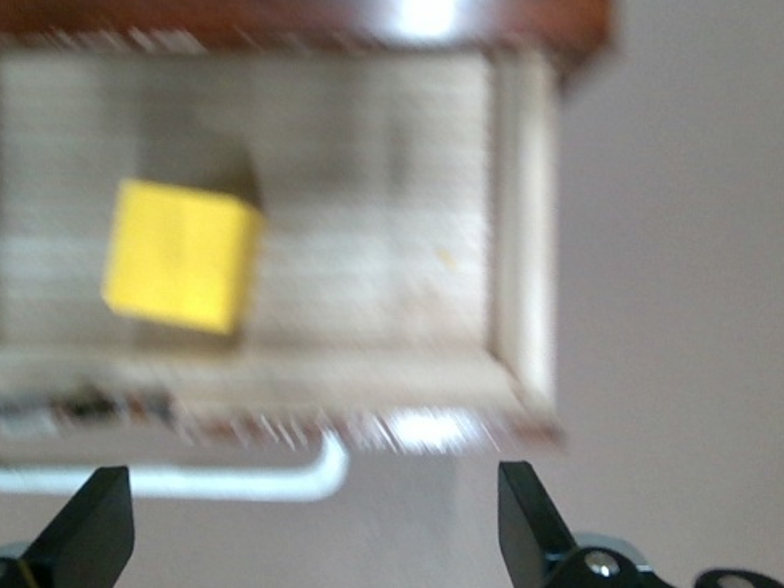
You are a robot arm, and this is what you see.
Identify whether the handle is left or right of the gripper in the image. Use a full sentence.
Relative to my fingers, the handle is on my left.

What forward advance puts the fingertips level with the handle? Use a full sentence.
In the gripper's forward direction, the gap from the tips to the handle measures 93 millimeters.

Does the TCP fall short of the yellow block after 51 millimeters along its heading?
Yep

The yellow block — how much sideways and how much up or down to line up? Use a full sentence.
To face the yellow block head-on, the hand should translate 55 millimeters to the left and 50 millimeters up.

